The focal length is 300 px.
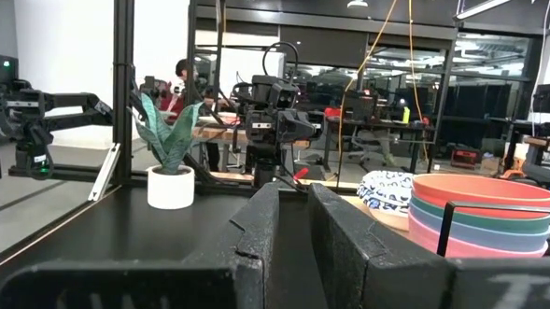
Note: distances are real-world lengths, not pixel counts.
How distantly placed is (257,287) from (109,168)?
76.6 centimetres

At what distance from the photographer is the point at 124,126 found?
736 mm

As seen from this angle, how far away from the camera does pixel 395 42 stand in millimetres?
4386

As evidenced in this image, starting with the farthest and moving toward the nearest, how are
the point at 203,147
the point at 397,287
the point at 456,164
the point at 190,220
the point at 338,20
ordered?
the point at 456,164 > the point at 338,20 > the point at 203,147 > the point at 190,220 > the point at 397,287

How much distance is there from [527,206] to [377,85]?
456.2cm

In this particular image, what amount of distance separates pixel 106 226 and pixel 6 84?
17.65 inches

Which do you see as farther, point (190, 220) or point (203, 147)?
point (203, 147)

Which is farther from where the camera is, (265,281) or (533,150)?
(533,150)

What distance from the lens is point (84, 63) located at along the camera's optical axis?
10.065ft

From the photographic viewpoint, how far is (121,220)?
57.1 centimetres

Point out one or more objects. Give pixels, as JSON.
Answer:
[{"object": "person", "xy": [184, 78]}]

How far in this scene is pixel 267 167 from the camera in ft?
2.537

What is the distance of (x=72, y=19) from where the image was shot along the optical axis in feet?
9.808

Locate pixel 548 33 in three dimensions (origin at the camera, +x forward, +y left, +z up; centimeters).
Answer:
(417.8, -381.6, 169.3)

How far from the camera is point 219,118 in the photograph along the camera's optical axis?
2.346m

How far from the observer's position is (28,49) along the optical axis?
10.086 feet

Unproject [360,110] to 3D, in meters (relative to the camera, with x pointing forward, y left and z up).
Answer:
(4.607, -1.306, 0.669)

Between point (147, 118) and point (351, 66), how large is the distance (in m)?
4.225
